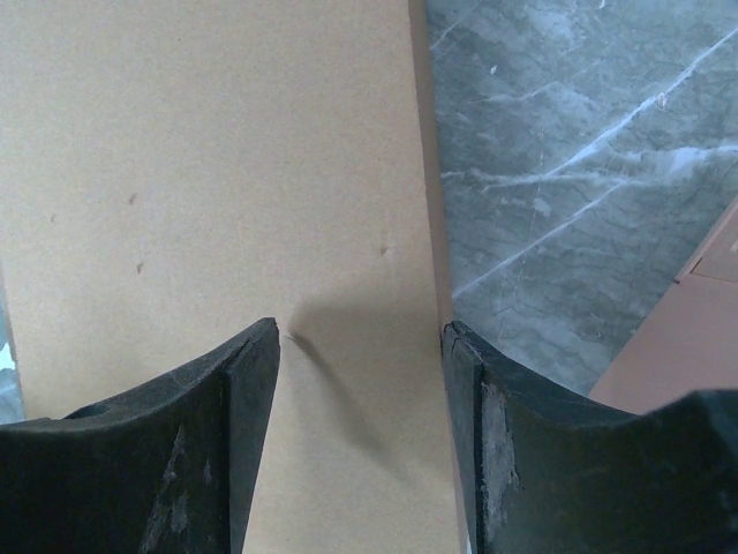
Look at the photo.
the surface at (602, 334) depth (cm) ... 19.3
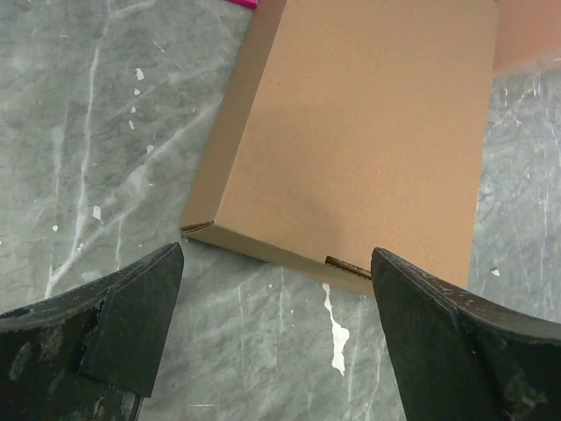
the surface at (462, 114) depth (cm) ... 24.2
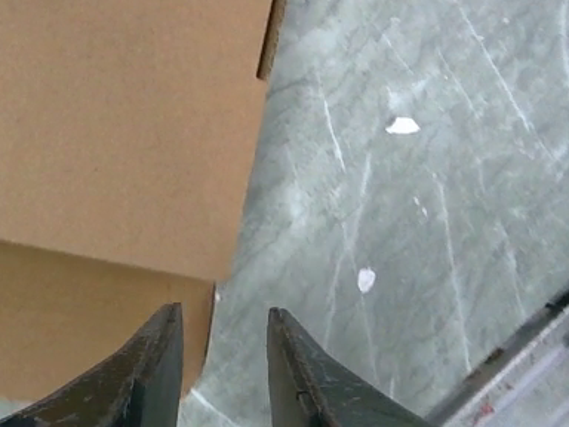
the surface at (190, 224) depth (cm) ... 16.7
